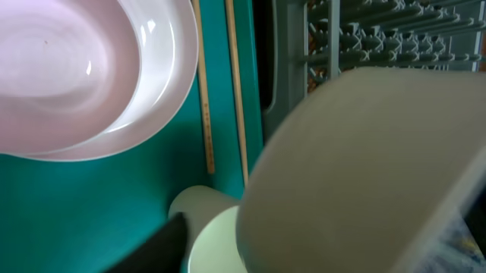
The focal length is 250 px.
Prompt: In the camera image, which side of the teal tray @ (83, 208) is the hand on: right or left?
Response: Right

Prompt: From the camera's view, is the gripper positioned to the right of the pink plate @ (70, 55)?
Response: Yes

Prompt: Quick one: in the image, is the pink plate @ (70, 55) down or up from the teal tray @ (83, 208)?
Response: Up

Prompt: Would the gripper fingertips undershoot the pink plate @ (70, 55) given a forward move of 25 centimetres?
Response: No

